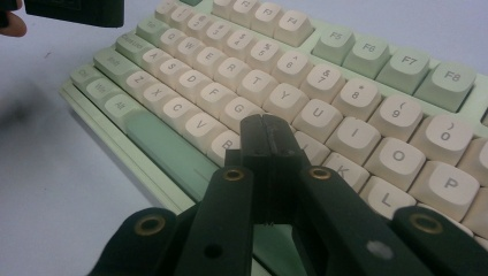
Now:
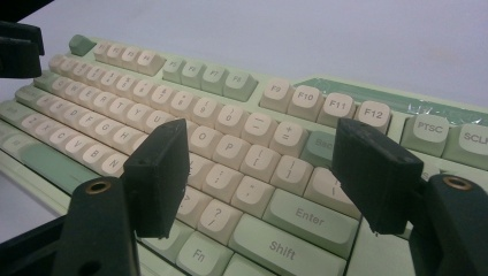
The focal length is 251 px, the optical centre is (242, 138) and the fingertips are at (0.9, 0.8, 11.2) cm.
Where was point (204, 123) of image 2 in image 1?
[395, 134]
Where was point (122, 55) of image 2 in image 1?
[256, 12]
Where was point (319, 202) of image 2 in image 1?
out of view
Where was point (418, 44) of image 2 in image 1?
out of view
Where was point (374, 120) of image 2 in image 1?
out of view
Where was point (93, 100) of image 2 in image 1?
[218, 67]
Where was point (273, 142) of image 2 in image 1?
out of view
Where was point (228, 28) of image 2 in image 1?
out of view
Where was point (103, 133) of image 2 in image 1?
[236, 117]
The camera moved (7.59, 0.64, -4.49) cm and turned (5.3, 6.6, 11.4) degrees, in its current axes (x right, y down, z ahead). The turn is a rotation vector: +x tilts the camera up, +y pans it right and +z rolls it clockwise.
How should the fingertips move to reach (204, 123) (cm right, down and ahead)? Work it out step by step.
Match in image 1: (395, 134)
Lens distortion: small
Without the rotation = (395, 134) rotated by (-5.3, -6.6, -11.4) degrees = (356, 131)
Disparity in x = 356 - 204 = 152 px
Pixels from centre = 356 - 242 = 114 px
Depth = (focal length · move right - pixels from centre · move ahead) / disparity = (251 · 7.59 - 114 · (-4.49)) / 152 = (1905.09 - (-511.86)) / 152 = 2416.95 / 152 = 15.9 cm
Right of the camera = (x - centre x) · depth / focal length = (204 - 242) · 15.9 / 251 = -2.4 cm
Down from the camera = (y - centre y) · depth / focal length = (123 - 138) · 15.9 / 251 = -1.0 cm
Offset = (right, down, depth) - fingertips = (-2.4, -1.0, 15.9) - (0.9, 0.8, 11.2) = (-3.3, -1.8, 4.7) cm
Is that point where the fingertips would close? no
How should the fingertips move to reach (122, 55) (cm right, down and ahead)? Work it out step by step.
Match in image 1: (256, 12)
Lens distortion: small
Without the rotation = (256, 12) rotated by (-5.3, -6.6, -11.4) degrees = (205, 42)
Disparity in x = 205 - 122 = 83 px
Pixels from centre = 205 - 242 = -37 px
Depth = (focal length · move right - pixels from centre · move ahead) / disparity = (251 · 7.59 - (-37) · (-4.49)) / 83 = (1905.09 - 166.13) / 83 = 1738.96 / 83 = 21.0 cm
Right of the camera ≈ -10.2 cm
Down from the camera ≈ -7.0 cm
Offset = (right, down, depth) - fingertips = (-10.2, -7.0, 21.0) - (0.9, 0.8, 11.2) = (-11.1, -7.8, 9.8) cm
Is that point where the fingertips would close? no
